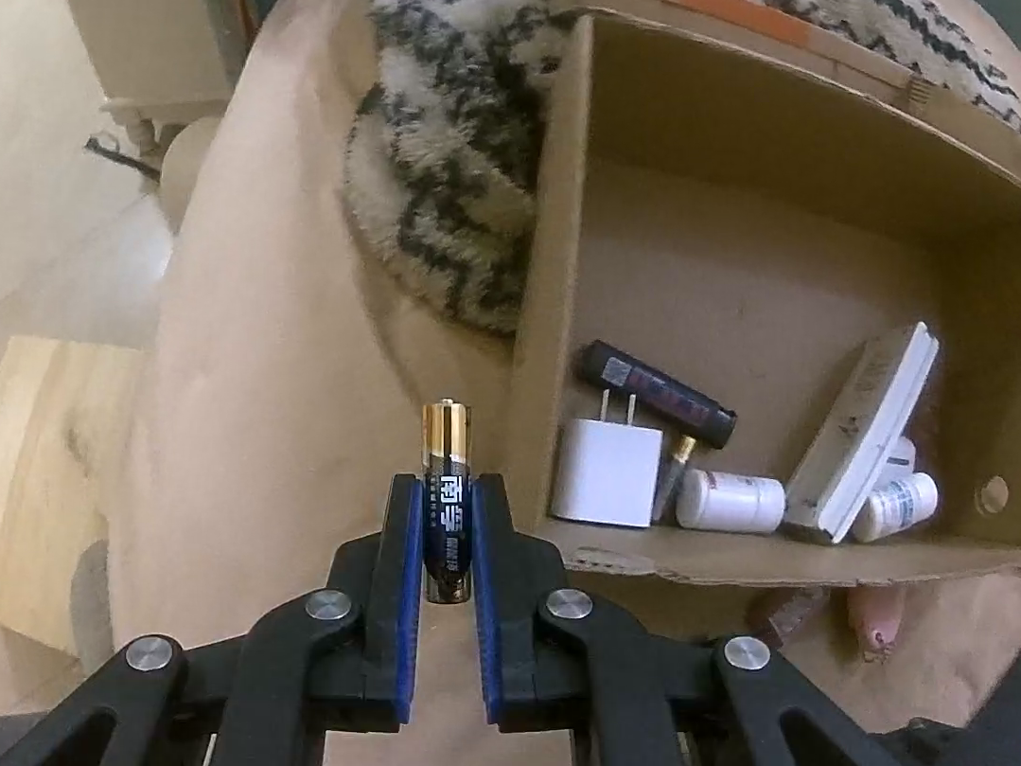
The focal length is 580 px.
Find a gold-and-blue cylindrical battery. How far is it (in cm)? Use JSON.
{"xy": [448, 499], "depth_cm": 11.4}
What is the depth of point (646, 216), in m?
0.277
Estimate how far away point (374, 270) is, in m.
0.294
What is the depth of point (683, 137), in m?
0.246
